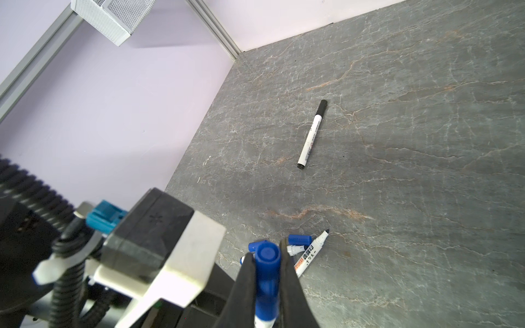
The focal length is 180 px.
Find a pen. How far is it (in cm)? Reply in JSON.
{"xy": [307, 148], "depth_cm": 33.5}
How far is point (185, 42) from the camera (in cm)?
63.8
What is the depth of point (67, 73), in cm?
46.3
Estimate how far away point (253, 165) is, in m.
0.42
